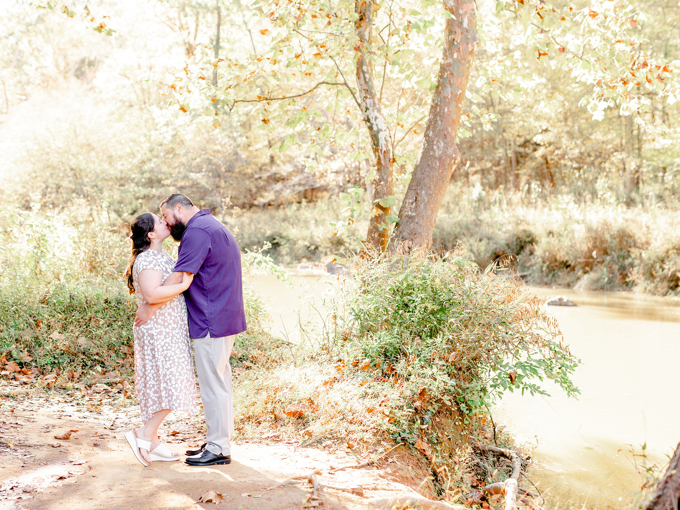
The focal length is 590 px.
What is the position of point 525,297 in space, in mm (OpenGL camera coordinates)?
(1884, -437, -6051)

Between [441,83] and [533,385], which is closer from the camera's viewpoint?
[533,385]

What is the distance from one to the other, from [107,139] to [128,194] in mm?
3539

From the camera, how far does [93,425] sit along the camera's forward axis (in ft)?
18.8

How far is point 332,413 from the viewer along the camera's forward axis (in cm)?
516

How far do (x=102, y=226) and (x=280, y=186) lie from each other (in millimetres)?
18553

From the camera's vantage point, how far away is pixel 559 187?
85.9 feet

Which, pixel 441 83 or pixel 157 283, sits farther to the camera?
pixel 441 83

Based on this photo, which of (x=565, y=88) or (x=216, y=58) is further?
(x=565, y=88)

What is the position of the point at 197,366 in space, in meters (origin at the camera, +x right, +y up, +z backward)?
(-1.01, -0.79, -4.13)

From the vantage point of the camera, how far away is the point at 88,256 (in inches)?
383

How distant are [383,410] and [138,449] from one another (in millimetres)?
1999

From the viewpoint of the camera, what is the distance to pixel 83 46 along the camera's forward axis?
4565cm

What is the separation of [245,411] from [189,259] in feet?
7.15

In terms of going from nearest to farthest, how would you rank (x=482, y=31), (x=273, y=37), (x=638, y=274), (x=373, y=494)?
(x=373, y=494), (x=273, y=37), (x=482, y=31), (x=638, y=274)

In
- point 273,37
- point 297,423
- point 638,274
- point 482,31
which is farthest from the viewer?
point 638,274

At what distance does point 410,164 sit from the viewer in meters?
7.86

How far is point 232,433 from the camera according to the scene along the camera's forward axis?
4.65 m

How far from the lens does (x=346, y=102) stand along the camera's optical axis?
31.5 feet

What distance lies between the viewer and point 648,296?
15.5 meters

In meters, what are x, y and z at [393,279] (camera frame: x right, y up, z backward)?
(0.56, -0.25, -6.15)

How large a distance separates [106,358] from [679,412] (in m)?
7.46

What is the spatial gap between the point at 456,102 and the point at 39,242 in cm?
658
